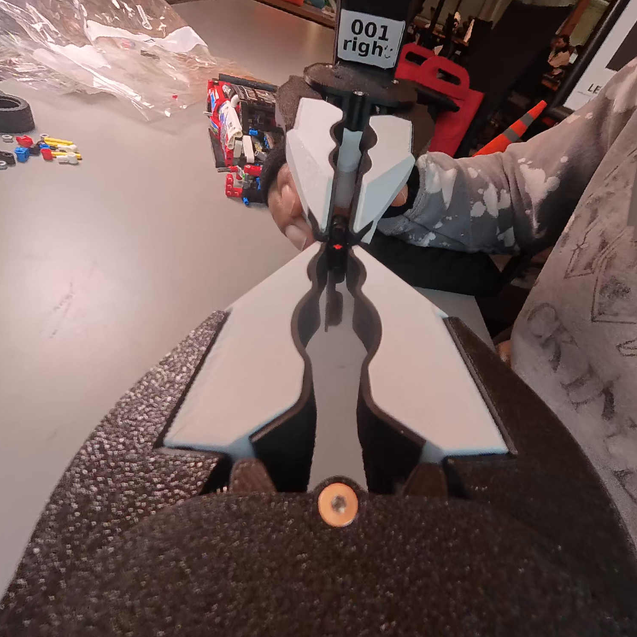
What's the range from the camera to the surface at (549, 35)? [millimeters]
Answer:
860 millimeters
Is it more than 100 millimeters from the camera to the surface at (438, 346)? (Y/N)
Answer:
N
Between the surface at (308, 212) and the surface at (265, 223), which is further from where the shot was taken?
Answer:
the surface at (265, 223)
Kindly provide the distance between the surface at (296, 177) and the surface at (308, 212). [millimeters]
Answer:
23 millimeters
